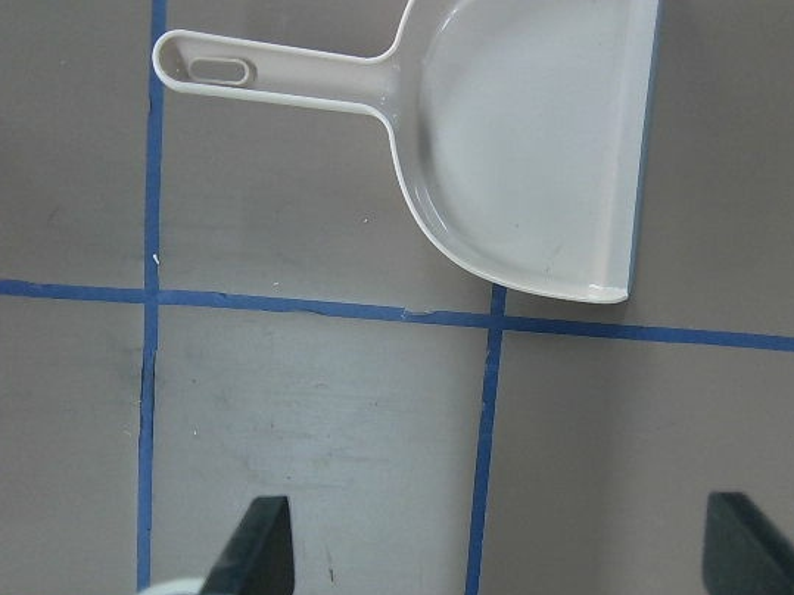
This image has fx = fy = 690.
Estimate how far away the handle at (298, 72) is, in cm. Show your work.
Actual span ≈ 15.9 cm
Edges: (154, 53), (395, 86)
Span in the image = √((395 − 154)² + (86 − 53)²) = 243 px
Distance from the camera = focal length × actual span ÷ span in the image = 690 × 15.9 ÷ 243 = 45.1 cm
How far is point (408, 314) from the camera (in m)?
0.47
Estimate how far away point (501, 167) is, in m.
0.46
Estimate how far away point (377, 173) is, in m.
0.46
